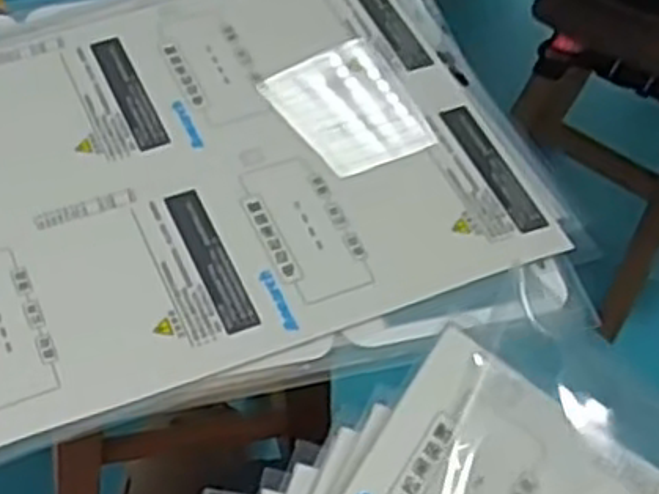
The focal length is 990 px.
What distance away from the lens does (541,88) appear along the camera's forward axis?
1.106 meters

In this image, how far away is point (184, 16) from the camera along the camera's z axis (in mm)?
665

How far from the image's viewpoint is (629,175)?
1.125 m

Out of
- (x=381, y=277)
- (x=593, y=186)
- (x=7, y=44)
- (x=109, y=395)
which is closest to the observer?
(x=109, y=395)

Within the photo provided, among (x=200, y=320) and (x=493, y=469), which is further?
(x=200, y=320)

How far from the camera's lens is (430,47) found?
2.224 feet

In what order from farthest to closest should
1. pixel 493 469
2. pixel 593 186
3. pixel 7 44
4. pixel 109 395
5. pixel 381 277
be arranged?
pixel 593 186 → pixel 7 44 → pixel 381 277 → pixel 109 395 → pixel 493 469

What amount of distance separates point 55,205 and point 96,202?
0.079 ft

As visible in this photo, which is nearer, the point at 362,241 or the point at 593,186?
the point at 362,241

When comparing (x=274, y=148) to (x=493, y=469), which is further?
(x=274, y=148)

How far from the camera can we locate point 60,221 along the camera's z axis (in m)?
0.561

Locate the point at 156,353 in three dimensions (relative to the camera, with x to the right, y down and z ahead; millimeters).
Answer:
(-92, 57, 521)

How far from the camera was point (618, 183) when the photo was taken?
1.138 m

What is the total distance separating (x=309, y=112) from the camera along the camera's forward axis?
24.87 inches

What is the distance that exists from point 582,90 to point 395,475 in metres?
0.968

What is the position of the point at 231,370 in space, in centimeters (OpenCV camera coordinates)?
(-5.3, 6.6, 52.8)

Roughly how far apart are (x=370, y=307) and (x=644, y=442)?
1.026 m

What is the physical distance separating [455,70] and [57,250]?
288 mm

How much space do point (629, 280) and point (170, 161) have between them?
0.714 metres

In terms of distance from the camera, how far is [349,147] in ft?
2.023

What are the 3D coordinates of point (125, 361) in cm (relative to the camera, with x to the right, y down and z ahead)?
(-10.9, 6.0, 51.5)

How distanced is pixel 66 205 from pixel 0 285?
0.215 ft

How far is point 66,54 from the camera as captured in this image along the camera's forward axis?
0.636m
